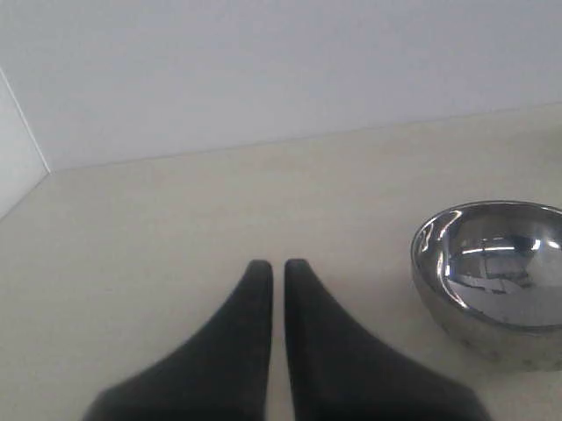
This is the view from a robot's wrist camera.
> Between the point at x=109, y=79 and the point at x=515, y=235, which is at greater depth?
the point at x=109, y=79
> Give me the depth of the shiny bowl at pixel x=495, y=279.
approximately 36.1 centimetres
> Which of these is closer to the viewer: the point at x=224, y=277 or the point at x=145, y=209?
the point at x=224, y=277
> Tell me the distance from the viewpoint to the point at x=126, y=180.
approximately 67.1 centimetres
